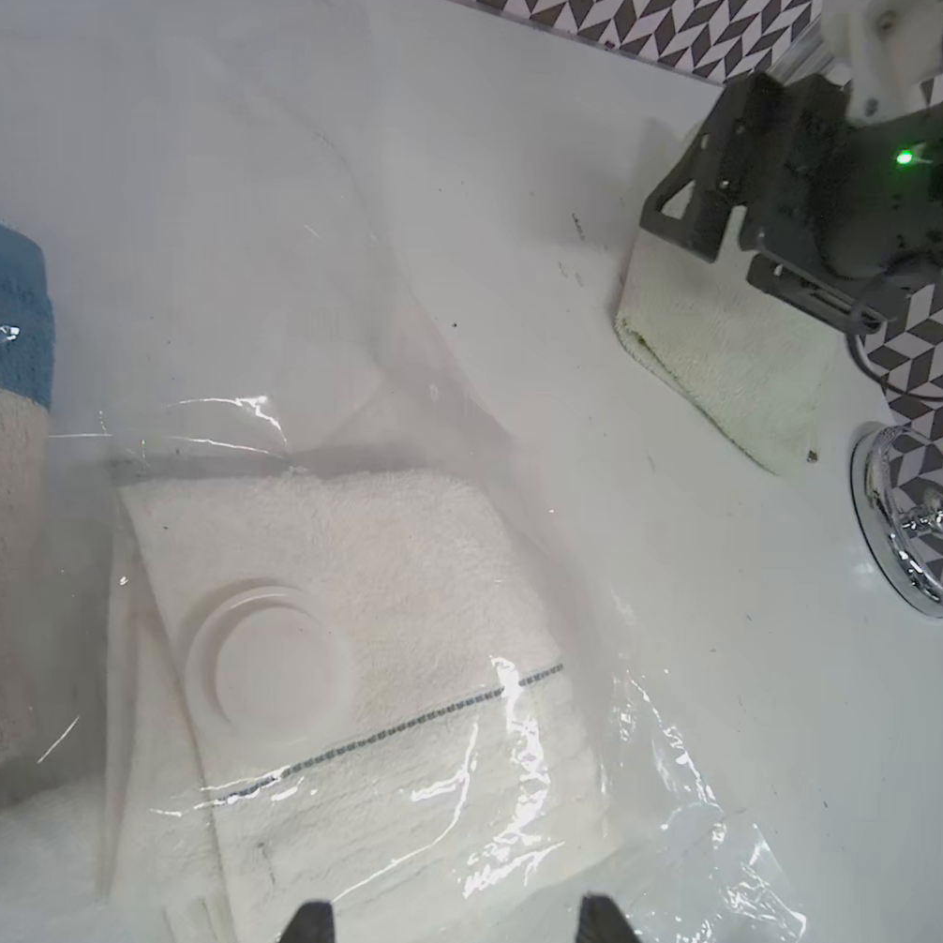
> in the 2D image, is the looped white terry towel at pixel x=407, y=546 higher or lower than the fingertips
higher
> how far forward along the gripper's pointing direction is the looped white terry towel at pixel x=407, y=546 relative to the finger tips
6.1in
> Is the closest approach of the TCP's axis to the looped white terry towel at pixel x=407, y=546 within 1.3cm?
no
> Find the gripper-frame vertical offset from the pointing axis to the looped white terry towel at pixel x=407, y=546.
down by 1.0in
